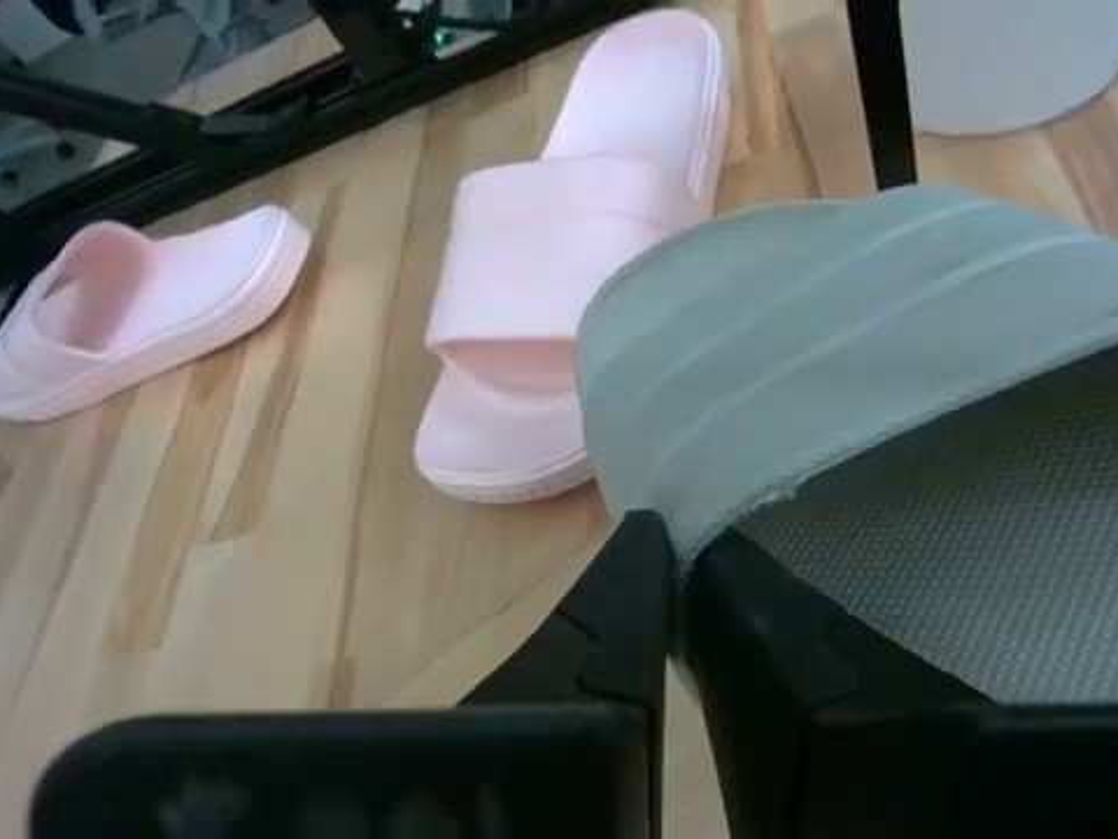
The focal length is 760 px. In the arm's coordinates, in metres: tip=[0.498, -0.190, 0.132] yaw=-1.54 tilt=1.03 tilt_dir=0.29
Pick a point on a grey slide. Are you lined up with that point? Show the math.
Grey slide: at (1014, 509)
Going straight down, the gripper lands at: (844, 736)
Error right in the picture ≈ 0.049 m
Error up in the picture ≈ 0.024 m
Picture right, in the arm's axes = (cos(yaw), sin(yaw)) = (cos(-1.54), sin(-1.54)) = (0.031, -1.000)
Picture up, in the arm's axes = (-sin(yaw), cos(yaw)) = (1.000, 0.031)
Move = error right * picture right + error up * picture up = 0.049 * (0.031, -1.000) + 0.024 * (1.000, 0.031) = (0.026, -0.048) m
New position = tip + move = (0.498, -0.190) + (0.026, -0.048) = (0.524, -0.238) m
Length of the move = sqrt(0.026^2 + (-0.048)^2) = 0.055 m
Lined up (within 0.02 m)? 0.055 >= 0.02, so no
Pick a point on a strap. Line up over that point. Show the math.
Strap: at (560, 220)
Going straight down, the gripper lands at: (844, 736)
Error right in the picture ≈ -0.065 m
Error up in the picture ≈ 0.171 m
Picture right, in the arm's axes = (cos(yaw), sin(yaw)) = (cos(-1.54), sin(-1.54)) = (0.031, -1.000)
Picture up, in the arm's axes = (-sin(yaw), cos(yaw)) = (1.000, 0.031)
Move = error right * picture right + error up * picture up = -0.065 * (0.031, -1.000) + 0.171 * (1.000, 0.031) = (0.169, 0.070) m
New position = tip + move = (0.498, -0.190) + (0.169, 0.070) = (0.667, -0.120) m
Length of the move = sqrt(0.169^2 + 0.070^2) = 0.183 m
Lined up to begin with (within 0.02 m)? 0.183 >= 0.02, so no
